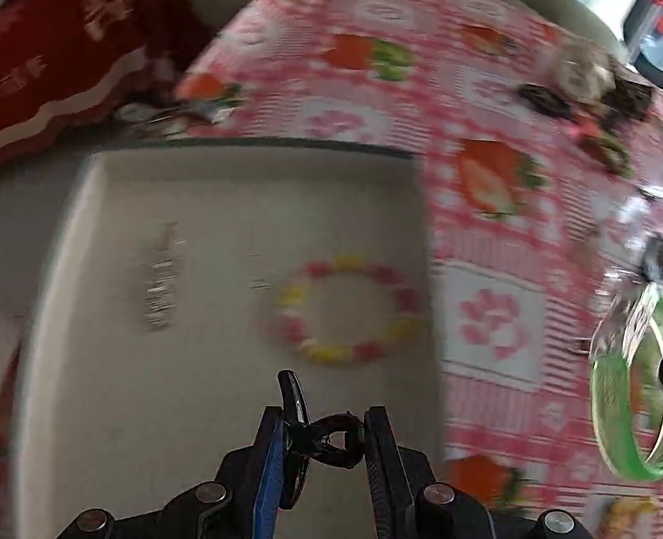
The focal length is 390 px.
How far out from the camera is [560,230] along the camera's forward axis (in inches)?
10.43

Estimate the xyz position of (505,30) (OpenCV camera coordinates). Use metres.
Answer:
(0.229, -0.327, 0.422)

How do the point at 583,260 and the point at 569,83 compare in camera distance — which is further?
the point at 569,83

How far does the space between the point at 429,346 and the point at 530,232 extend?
13.6 centimetres

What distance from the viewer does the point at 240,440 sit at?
0.580ft

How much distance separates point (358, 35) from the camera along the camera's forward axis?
36.2 centimetres

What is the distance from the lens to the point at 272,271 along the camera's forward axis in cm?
22.0

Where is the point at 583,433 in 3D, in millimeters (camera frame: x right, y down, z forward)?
(161, 97, 196)

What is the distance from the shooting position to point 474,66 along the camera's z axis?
1.175ft

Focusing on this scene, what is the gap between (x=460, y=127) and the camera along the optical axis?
0.30 m

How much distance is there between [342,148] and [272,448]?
189 millimetres

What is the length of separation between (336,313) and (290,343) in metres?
0.03

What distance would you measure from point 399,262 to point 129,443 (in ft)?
0.59

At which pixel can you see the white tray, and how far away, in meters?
(118, 365), 0.187 meters

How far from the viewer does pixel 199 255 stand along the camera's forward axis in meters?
0.22

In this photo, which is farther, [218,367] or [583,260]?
[583,260]

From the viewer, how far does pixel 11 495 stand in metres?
0.12

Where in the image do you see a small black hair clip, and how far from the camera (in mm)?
[316,442], 107 mm
